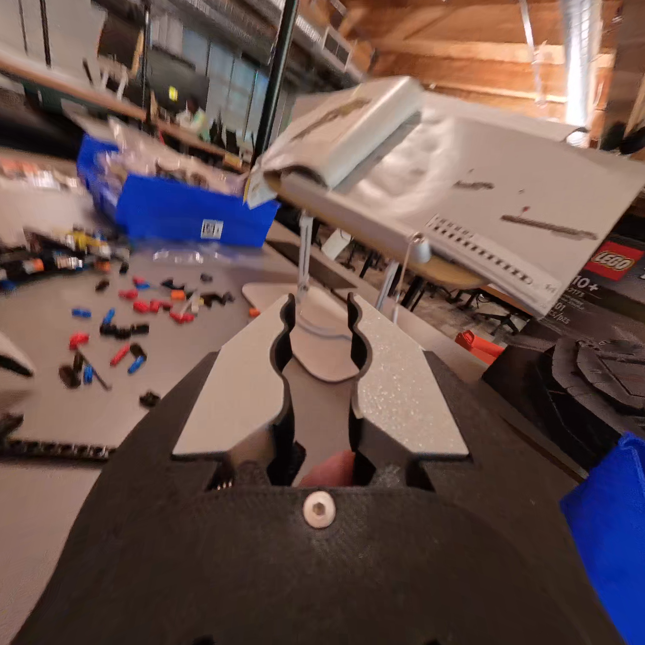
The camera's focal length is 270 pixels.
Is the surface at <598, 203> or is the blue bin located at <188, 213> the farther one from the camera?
the blue bin located at <188, 213>
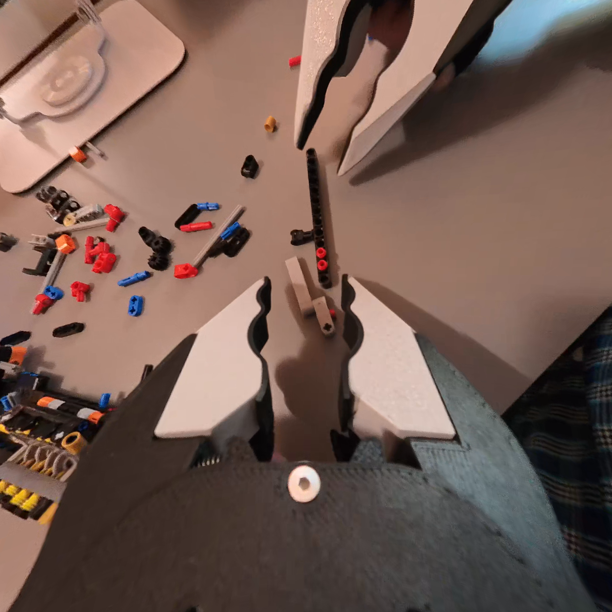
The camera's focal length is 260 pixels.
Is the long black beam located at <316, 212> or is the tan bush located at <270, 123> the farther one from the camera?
the tan bush
